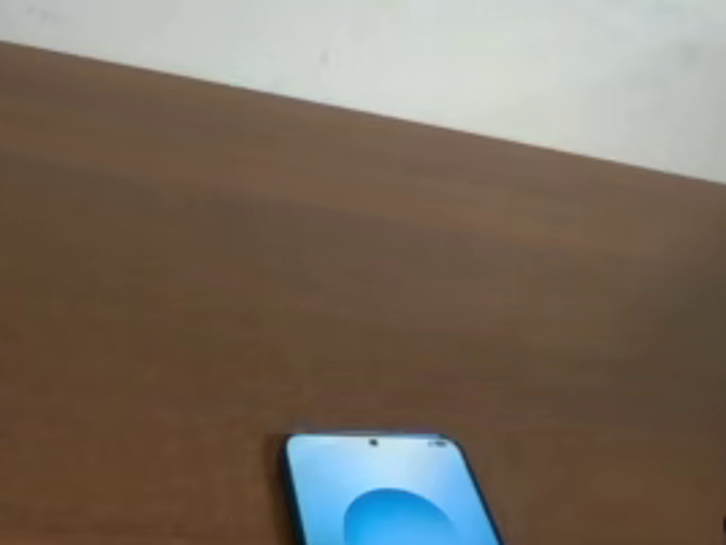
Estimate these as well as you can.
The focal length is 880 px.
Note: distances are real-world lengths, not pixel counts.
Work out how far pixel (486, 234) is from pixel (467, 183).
6.2 cm.
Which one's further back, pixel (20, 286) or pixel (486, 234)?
Pixel (486, 234).
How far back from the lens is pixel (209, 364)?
37.1 cm.
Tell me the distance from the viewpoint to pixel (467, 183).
58.7 cm.
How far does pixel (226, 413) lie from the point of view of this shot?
35.0 cm.
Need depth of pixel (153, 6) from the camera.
57.1 cm.
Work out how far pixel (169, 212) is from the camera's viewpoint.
45.7 cm.
